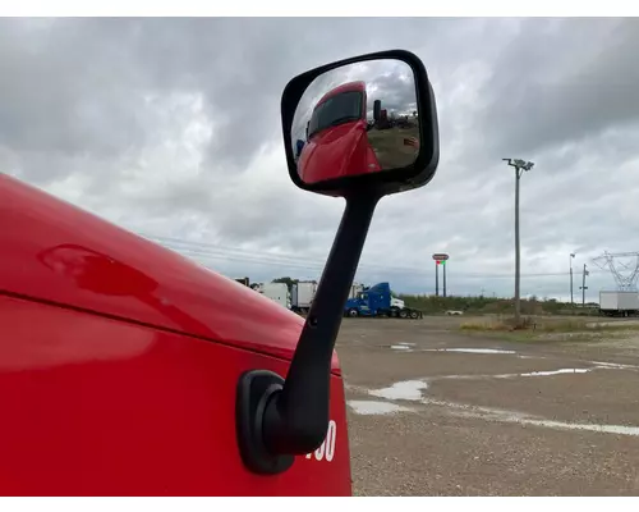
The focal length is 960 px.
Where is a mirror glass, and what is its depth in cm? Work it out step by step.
Position in the image: (357, 122)
Opposite edges: (295, 161), (414, 83)
Apparent span = sqrt((414 - 295)**2 + (161 - 83)**2) = 142 px
Actual span ~ 21.8 cm
Distance = focal length * actual span / apparent span = 960 * 21.8 / 142 = 147.4 cm
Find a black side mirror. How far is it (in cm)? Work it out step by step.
Position in the image: (359, 184)
Opposite edges: (267, 472), (386, 54)
Apparent span = sqrt((386 - 267)**2 + (472 - 54)**2) = 435 px
Actual span ~ 68.2 cm
Distance = focal length * actual span / apparent span = 960 * 68.2 / 435 = 150.5 cm
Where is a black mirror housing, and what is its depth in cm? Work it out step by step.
Position in the image: (384, 177)
Opposite edges: (283, 124), (438, 140)
Apparent span = sqrt((438 - 283)**2 + (140 - 124)**2) = 156 px
Actual span ~ 24.2 cm
Distance = focal length * actual span / apparent span = 960 * 24.2 / 156 = 148.9 cm
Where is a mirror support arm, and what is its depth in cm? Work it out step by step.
Position in the image: (311, 361)
Opposite edges: (260, 471), (372, 192)
Apparent span = sqrt((372 - 260)**2 + (471 - 192)**2) = 301 px
Actual span ~ 47.4 cm
Distance = focal length * actual span / apparent span = 960 * 47.4 / 301 = 151.2 cm
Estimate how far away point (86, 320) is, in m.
1.321
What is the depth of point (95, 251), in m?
1.388
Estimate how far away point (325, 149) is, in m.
1.496
